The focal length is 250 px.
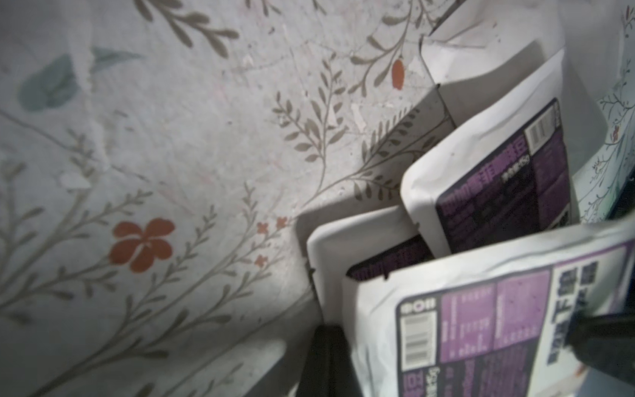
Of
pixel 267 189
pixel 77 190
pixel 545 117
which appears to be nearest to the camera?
pixel 77 190

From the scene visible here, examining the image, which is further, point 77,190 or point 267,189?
point 267,189

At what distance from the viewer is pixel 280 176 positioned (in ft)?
0.273

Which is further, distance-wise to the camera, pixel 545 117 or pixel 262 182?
pixel 545 117

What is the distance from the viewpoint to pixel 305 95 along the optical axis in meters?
0.084

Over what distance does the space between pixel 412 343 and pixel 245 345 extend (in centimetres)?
5.4

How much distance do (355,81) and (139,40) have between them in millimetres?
64

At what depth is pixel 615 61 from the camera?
17.4 centimetres

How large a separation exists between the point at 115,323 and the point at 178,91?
58 millimetres

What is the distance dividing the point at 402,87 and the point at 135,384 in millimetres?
127

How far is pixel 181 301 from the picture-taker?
74mm

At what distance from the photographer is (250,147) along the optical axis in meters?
0.078

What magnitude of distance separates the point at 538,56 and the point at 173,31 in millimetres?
147

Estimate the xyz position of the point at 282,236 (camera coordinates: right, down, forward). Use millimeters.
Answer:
(-12, 12, 86)

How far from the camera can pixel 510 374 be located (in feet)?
0.306

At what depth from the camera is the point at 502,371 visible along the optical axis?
0.301 feet

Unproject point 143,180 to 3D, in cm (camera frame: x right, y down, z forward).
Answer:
(-4.4, -0.4, 6.6)

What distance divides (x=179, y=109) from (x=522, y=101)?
0.127 meters

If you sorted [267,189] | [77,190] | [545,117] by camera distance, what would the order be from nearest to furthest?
[77,190] → [267,189] → [545,117]

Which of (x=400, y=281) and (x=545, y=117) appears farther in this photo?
(x=545, y=117)

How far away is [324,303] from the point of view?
9.4cm

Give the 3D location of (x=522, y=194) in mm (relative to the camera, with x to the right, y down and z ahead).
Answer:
(92, -2, 110)

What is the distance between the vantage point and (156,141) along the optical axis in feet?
0.219
